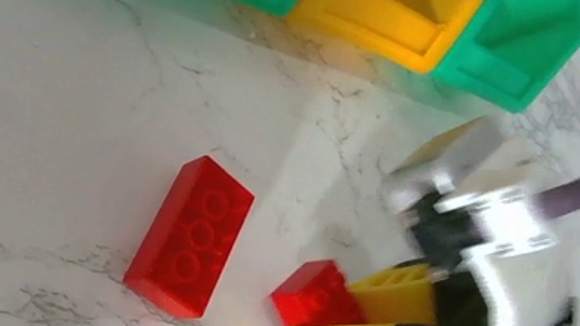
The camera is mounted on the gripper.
A puck slides from the red lego at x=175, y=267 horizontally toward the left border of the image. Will it go over the image's central vertical line?
[A] yes
[B] no
Answer: [B] no
Pulling the red lego at x=175, y=267 to centre it in the picture: is the trailing edge its right or left side?
[A] right
[B] left
Answer: [B] left
